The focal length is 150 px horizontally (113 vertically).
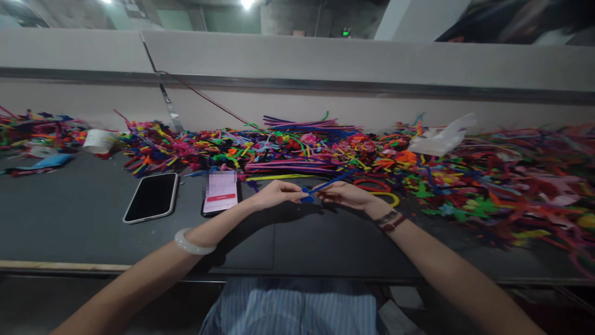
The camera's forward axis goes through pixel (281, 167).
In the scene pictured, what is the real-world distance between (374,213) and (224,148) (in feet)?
1.506

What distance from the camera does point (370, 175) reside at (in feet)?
1.437

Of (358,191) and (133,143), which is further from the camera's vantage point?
(133,143)

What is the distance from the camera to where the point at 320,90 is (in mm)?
542

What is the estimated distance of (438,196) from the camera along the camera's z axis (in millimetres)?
351

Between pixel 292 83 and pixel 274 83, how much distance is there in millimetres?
67

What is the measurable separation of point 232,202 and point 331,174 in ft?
0.937

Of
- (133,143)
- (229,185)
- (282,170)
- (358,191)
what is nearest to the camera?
(358,191)

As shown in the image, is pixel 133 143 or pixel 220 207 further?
pixel 133 143

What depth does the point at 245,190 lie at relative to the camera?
0.374 metres

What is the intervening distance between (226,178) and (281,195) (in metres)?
0.190

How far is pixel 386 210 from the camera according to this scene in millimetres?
272

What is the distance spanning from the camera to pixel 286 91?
565 mm

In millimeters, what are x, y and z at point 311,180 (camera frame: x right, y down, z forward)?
(86, 48, 413)

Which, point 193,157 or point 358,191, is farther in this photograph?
point 193,157

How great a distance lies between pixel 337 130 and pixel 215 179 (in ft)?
1.671

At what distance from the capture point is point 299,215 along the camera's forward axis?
32.0cm

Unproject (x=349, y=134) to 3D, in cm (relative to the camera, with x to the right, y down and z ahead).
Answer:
(25.9, -16.5, 55.5)

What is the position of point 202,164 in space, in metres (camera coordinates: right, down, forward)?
(-0.242, -0.013, 0.456)

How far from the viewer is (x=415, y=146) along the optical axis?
46.1 cm

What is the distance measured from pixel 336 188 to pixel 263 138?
0.380m

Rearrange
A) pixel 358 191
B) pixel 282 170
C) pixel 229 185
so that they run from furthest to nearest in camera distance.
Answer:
pixel 282 170 → pixel 229 185 → pixel 358 191

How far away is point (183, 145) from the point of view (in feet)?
1.355
